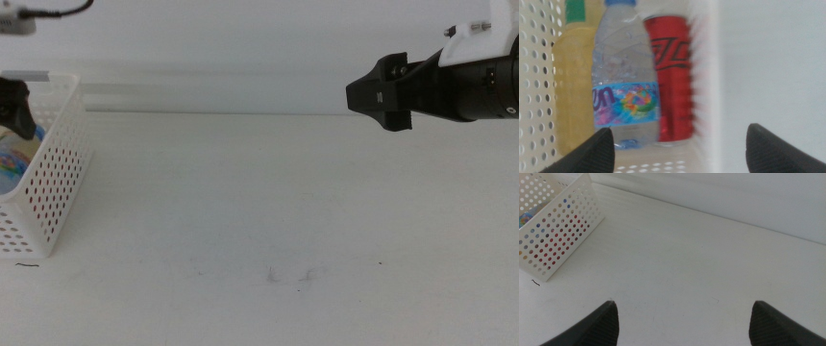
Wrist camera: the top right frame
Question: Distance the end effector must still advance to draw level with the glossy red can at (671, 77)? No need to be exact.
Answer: 0.14 m

